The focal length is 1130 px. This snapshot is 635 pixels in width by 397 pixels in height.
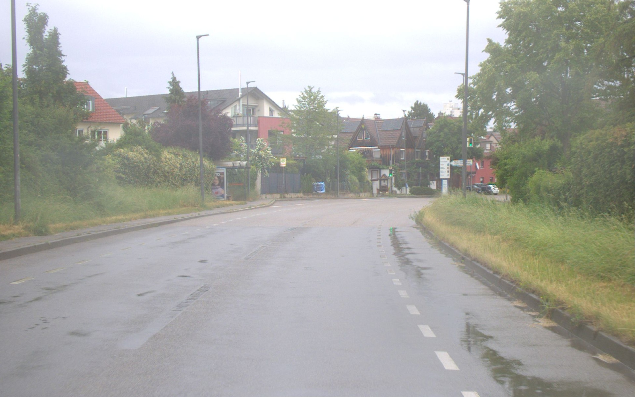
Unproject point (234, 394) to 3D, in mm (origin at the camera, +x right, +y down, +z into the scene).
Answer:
(-584, 1435, 8182)

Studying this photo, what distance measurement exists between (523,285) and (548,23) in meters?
41.1

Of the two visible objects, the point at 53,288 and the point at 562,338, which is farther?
the point at 53,288

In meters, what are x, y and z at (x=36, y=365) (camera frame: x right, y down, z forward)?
(-2.28, 1.39, 9.27)

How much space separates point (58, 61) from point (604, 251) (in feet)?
103

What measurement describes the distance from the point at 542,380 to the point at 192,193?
46175 mm

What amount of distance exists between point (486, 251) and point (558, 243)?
3.40 metres

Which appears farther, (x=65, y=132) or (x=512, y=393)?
(x=65, y=132)

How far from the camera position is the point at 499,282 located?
17.4 metres

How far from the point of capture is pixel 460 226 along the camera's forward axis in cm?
3079

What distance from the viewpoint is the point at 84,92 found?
4360cm

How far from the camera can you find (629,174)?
29.5 meters

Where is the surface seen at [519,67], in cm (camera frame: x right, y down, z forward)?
(913, -562, 5060)

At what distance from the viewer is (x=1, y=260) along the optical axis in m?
19.7

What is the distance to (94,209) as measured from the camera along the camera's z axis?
36577mm

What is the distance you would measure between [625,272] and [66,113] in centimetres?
2954

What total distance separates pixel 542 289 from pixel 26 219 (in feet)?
57.2

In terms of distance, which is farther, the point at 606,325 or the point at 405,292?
the point at 405,292

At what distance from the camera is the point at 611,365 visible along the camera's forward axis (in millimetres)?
9915

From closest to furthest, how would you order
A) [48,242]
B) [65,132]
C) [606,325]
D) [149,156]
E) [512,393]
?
1. [512,393]
2. [606,325]
3. [48,242]
4. [65,132]
5. [149,156]

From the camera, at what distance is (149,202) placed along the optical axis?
144 ft

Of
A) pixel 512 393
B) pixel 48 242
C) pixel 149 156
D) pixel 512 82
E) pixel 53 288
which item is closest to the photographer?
pixel 512 393

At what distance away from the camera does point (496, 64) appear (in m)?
53.3
